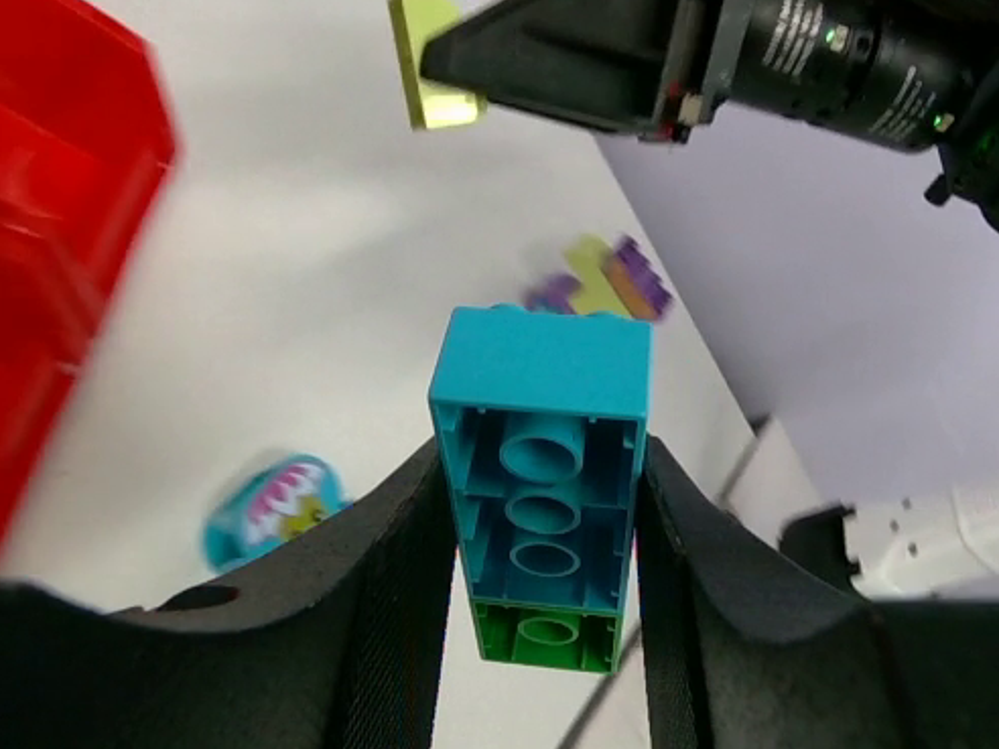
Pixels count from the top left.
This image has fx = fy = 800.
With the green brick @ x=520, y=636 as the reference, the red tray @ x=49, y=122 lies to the left in the picture.
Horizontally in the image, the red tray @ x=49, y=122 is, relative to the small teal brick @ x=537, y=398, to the left.
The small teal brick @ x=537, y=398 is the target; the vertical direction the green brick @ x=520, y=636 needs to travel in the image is up.
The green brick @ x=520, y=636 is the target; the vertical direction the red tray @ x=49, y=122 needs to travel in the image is down.
